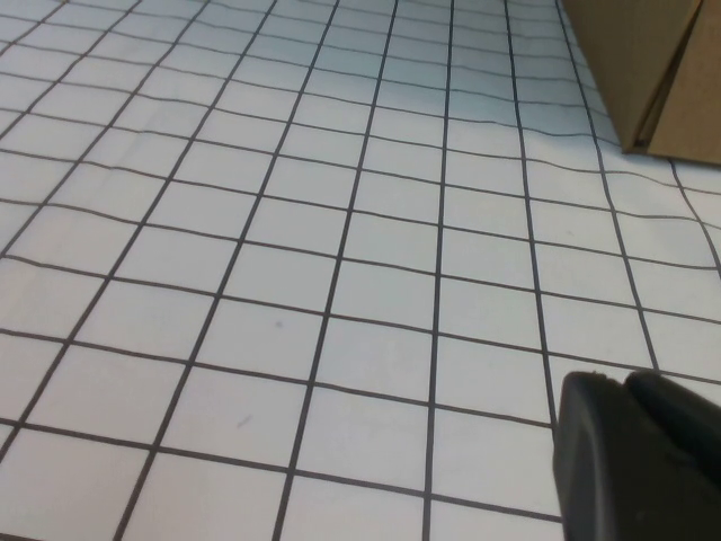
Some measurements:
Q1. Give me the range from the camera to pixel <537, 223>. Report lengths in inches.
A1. 14.3 in.

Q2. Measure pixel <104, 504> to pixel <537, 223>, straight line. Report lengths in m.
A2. 0.247 m.

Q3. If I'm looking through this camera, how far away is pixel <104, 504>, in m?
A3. 0.221 m.

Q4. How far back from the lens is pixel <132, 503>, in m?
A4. 0.222 m.

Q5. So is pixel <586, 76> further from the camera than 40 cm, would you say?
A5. Yes.

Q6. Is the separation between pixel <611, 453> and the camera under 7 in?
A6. Yes.

